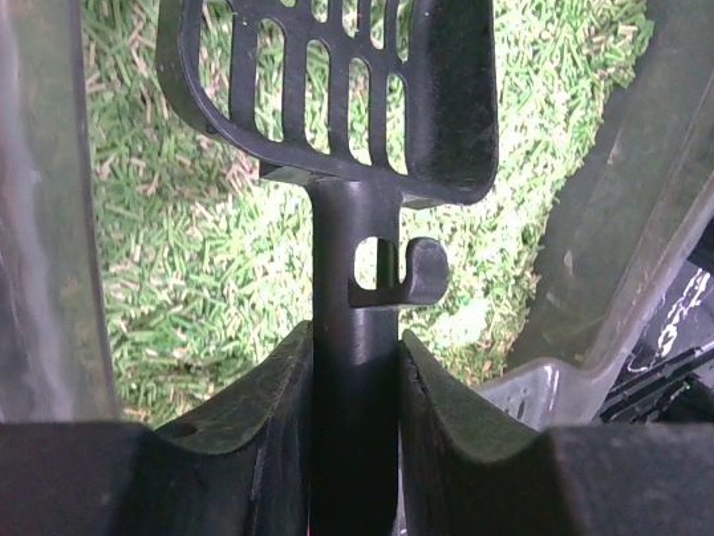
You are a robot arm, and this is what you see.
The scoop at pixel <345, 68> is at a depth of 14.4 cm.
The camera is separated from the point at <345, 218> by 12.3 cm.
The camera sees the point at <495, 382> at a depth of 24.0 cm.
